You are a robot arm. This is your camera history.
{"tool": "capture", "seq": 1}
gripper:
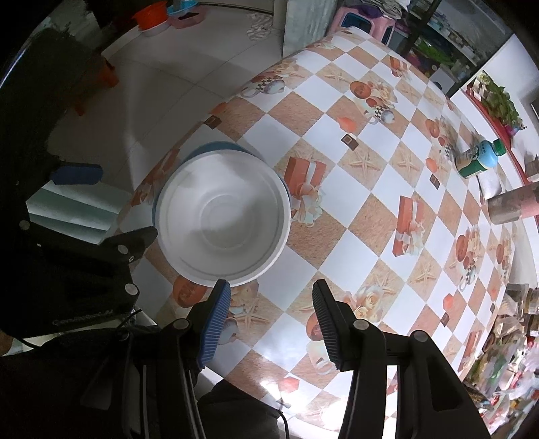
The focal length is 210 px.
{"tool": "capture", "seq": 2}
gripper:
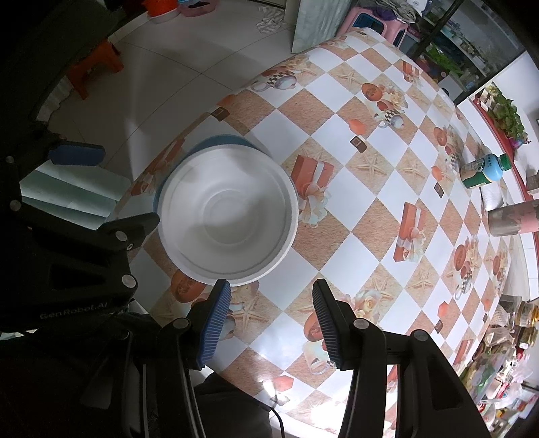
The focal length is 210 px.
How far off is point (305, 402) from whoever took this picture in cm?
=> around 23 cm
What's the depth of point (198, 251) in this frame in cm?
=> around 20 cm
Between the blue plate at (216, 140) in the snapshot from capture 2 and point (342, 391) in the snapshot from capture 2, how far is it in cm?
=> around 39 cm
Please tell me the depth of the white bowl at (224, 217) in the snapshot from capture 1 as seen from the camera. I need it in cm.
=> around 23 cm
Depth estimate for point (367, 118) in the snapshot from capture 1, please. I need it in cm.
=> around 28 cm
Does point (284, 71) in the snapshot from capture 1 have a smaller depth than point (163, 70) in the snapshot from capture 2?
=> yes
